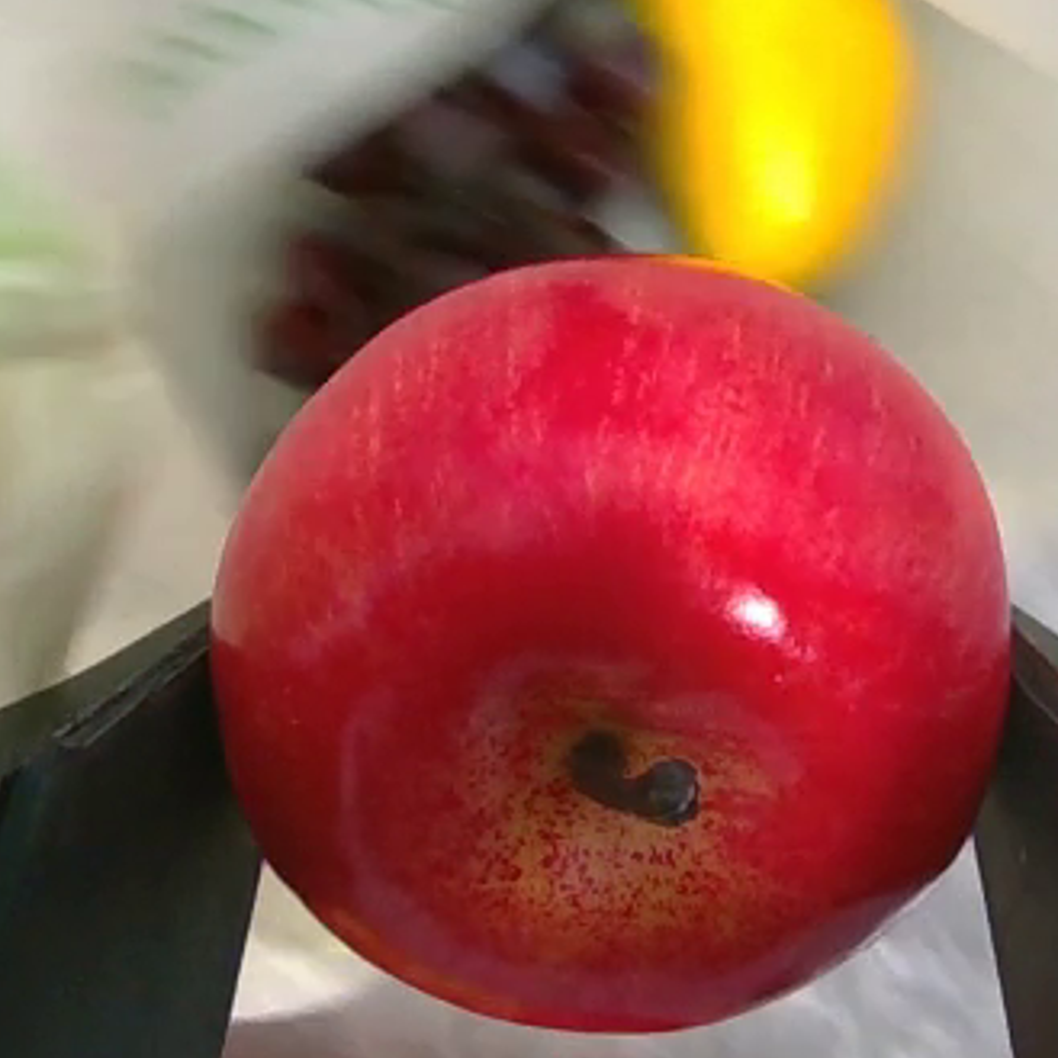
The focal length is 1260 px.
Find the real distance, not the image one, between the yellow fruit located at column 773, row 43 and the red apple located at column 612, row 635. [centimetres] Return JSON. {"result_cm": 20.8}
